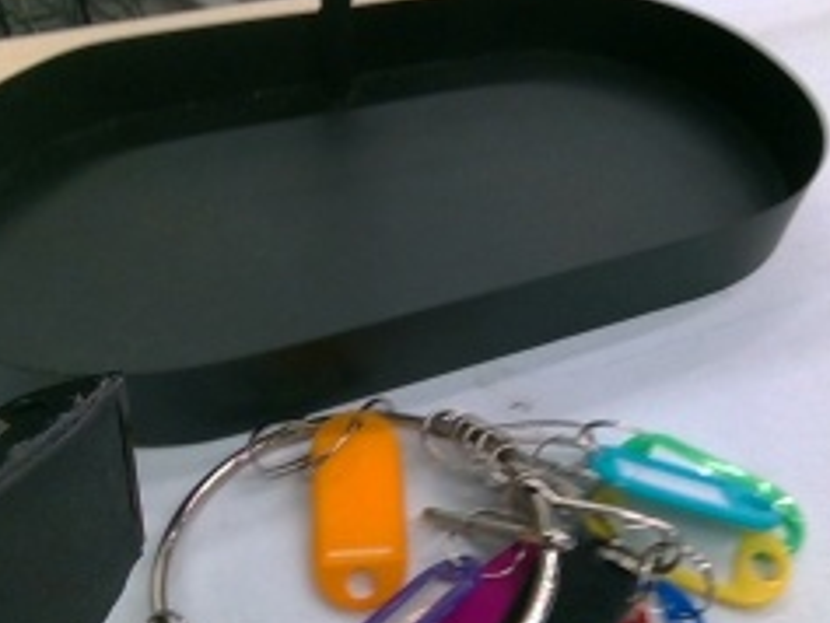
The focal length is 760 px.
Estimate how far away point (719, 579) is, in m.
0.178
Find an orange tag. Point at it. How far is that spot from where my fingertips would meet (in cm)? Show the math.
Where the fingertips would meet: pixel (485, 414), depth ≈ 11.4 cm
Orange tag: pixel (355, 442), depth ≈ 19.0 cm
Ahead = object depth − fingertip depth = 19.0 − 11.4 = 7.6 cm
Right of the fingertips ≈ -2.6 cm
Down from the fingertips ≈ 1.2 cm
Distance = √(ahead² + right² + down²) = √(7.6² + (-2.6)² + 1.2²) = 8.1 cm
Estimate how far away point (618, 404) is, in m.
0.213
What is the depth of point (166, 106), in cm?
28.2
